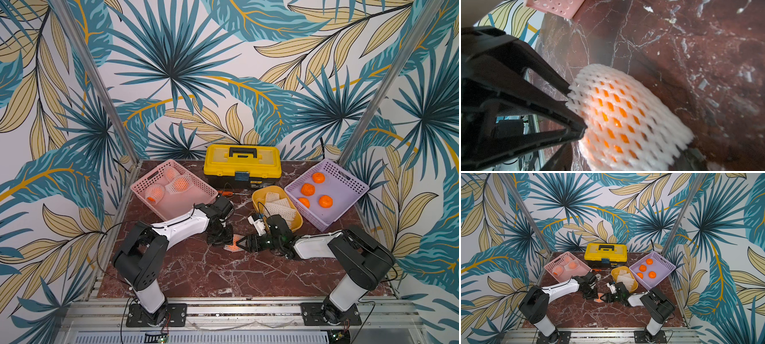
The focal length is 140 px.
Measured in the wrist cam image, the netted orange at pixel (619, 120)'s vertical distance from the end effector's aim line is 1.6 cm up.
The forward distance from the fingertips along the gripper's pointing direction to the netted orange at pixel (619, 120) is 0.9 cm.
